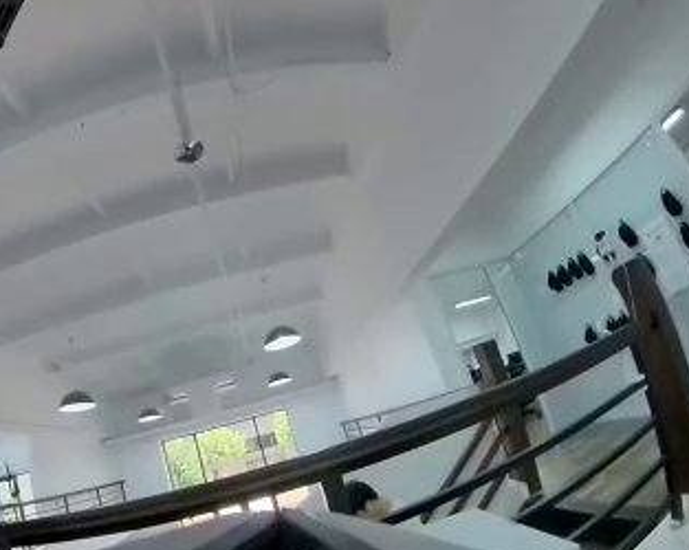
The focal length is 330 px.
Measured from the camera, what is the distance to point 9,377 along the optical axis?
11.110ft

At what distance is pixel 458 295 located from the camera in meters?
4.224

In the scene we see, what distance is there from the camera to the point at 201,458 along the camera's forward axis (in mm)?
5437

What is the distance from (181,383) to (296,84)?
224.01 inches

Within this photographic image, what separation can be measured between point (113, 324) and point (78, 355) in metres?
1.077

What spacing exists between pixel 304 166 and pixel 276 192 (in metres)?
0.445

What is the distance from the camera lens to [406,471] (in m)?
2.229

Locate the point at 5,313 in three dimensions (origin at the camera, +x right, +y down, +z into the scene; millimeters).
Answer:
(-4534, 280, 3082)

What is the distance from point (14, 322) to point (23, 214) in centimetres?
218.9

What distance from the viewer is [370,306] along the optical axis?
170.01 inches

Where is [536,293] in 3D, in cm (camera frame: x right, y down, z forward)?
(238.9, 15.7, 401.6)

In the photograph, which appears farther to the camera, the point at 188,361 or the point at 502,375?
the point at 188,361

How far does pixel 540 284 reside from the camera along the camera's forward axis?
12.954 ft

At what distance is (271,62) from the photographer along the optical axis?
2310 mm

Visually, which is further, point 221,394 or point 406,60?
point 221,394

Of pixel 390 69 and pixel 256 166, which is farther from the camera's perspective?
pixel 256 166

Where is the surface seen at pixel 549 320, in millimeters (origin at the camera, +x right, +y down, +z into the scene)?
(2512, 456, 3860)

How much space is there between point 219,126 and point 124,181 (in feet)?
3.502

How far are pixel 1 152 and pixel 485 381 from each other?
13.527 ft

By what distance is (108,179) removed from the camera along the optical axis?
2688mm

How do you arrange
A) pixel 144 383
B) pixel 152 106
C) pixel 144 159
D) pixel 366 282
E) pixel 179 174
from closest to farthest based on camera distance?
1. pixel 152 106
2. pixel 144 159
3. pixel 179 174
4. pixel 366 282
5. pixel 144 383

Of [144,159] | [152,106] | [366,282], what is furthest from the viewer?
[366,282]

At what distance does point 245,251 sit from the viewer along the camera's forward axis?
177.74 inches
